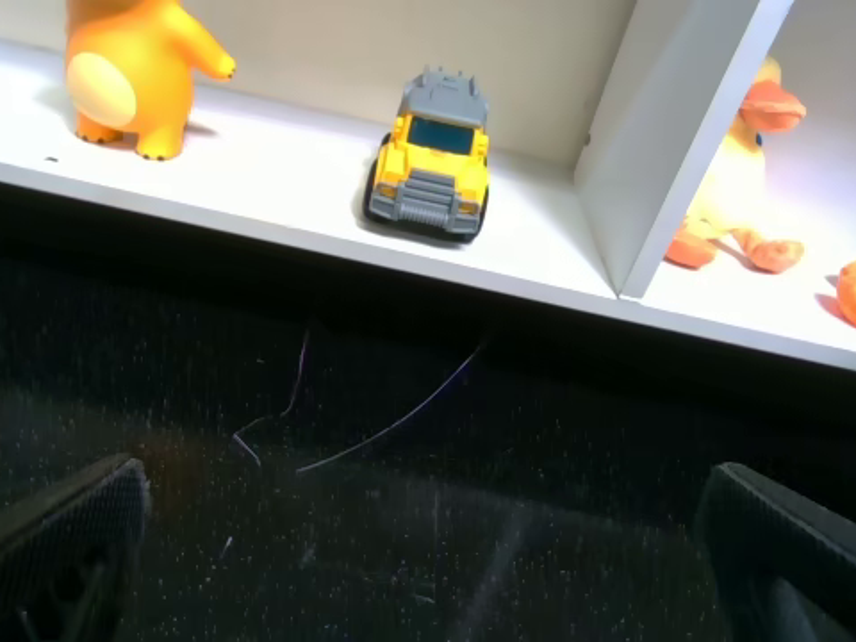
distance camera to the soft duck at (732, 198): 33.6 cm
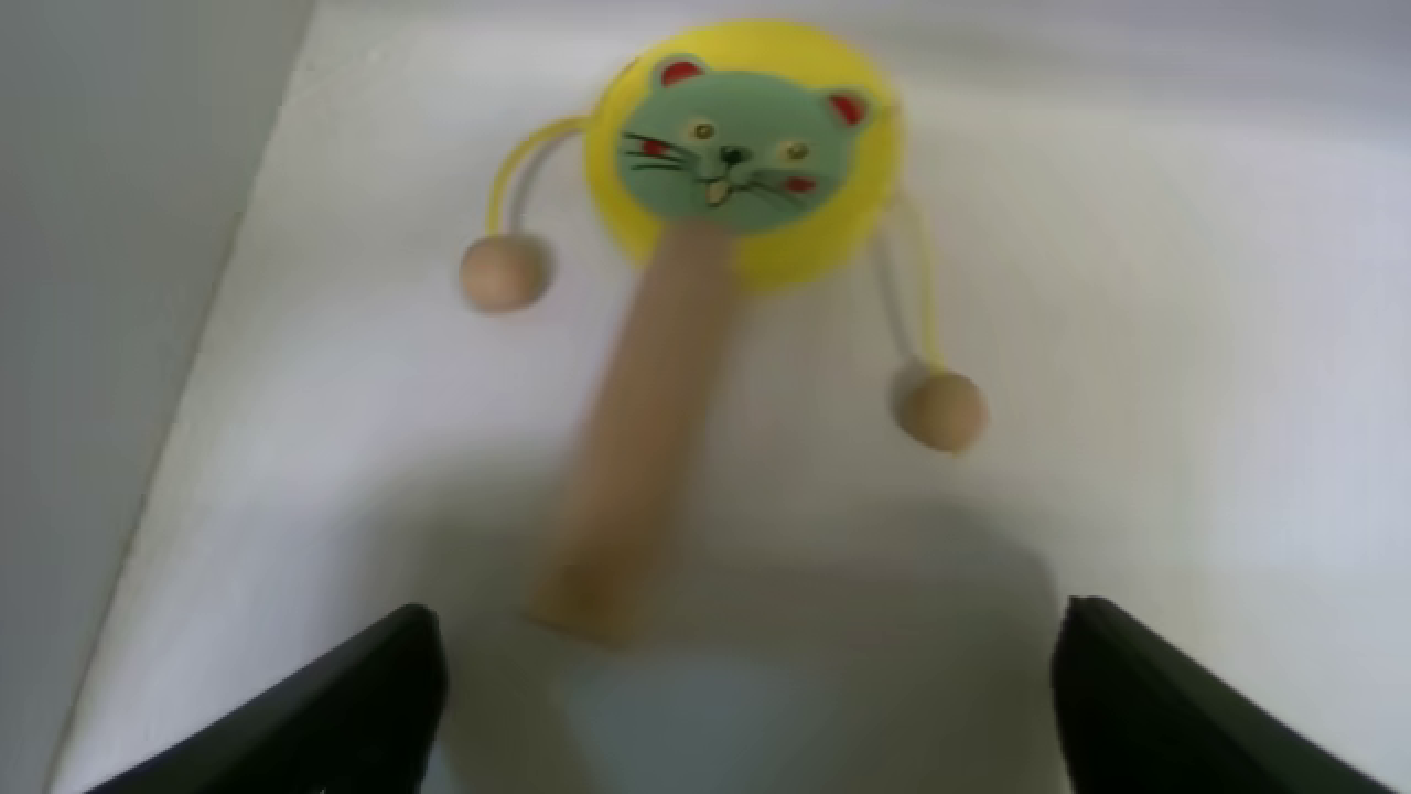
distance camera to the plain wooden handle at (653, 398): 11.4 cm
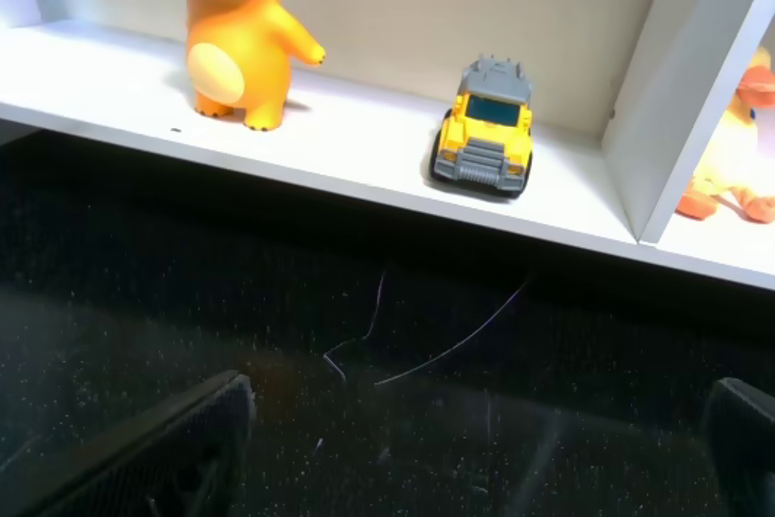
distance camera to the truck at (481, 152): 26.9 cm
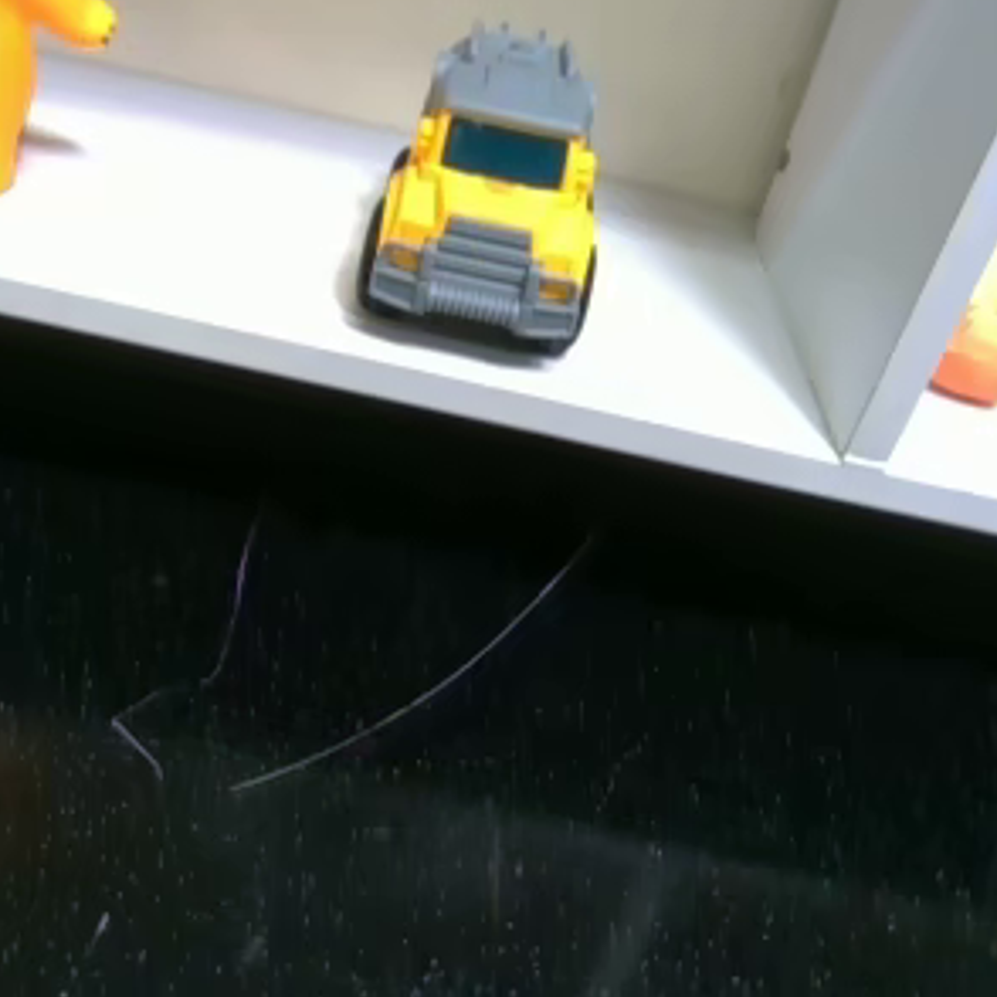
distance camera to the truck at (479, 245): 27.0 cm
